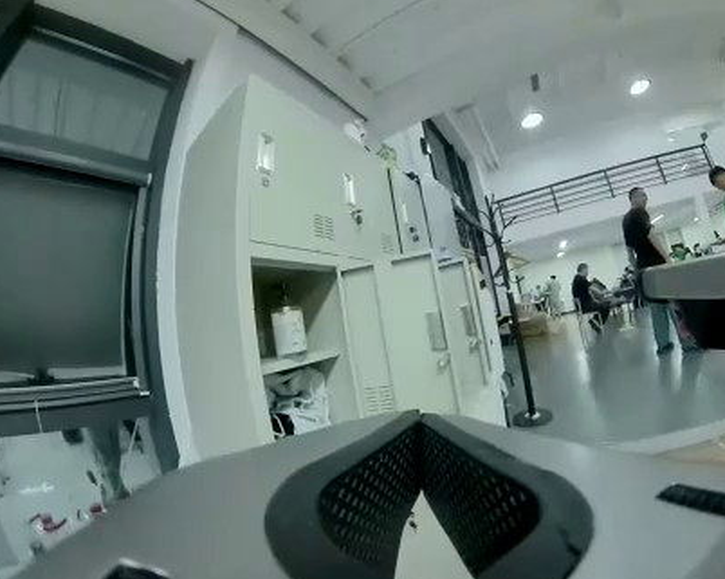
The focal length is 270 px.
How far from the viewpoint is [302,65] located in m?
1.296

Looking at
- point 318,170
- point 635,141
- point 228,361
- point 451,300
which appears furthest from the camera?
point 635,141

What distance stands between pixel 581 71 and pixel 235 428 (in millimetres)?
6073

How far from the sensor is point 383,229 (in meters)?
0.917

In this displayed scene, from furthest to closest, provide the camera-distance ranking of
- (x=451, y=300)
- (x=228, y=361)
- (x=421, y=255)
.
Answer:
(x=451, y=300), (x=421, y=255), (x=228, y=361)

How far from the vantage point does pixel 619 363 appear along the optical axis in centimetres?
196.9

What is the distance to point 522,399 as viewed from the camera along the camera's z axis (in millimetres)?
2073

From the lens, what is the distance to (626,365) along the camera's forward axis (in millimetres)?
1859

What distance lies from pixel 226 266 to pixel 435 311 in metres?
0.459

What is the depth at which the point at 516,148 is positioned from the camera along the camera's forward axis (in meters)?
4.951

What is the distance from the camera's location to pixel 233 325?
19.43 inches

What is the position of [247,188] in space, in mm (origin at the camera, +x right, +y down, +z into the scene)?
(-240, -202, 537)

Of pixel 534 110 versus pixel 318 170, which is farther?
pixel 534 110

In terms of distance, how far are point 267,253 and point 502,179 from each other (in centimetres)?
627.5

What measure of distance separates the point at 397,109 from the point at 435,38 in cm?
55.8

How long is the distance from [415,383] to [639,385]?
2.239 meters

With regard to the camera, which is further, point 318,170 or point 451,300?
point 451,300

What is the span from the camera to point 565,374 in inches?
88.63

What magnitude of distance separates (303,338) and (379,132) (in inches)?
71.69

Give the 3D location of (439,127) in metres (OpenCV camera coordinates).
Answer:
(1.348, -3.090, 4.496)

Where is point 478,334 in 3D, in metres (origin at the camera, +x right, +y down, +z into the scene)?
(0.350, 0.143, 0.774)

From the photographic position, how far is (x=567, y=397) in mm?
1764
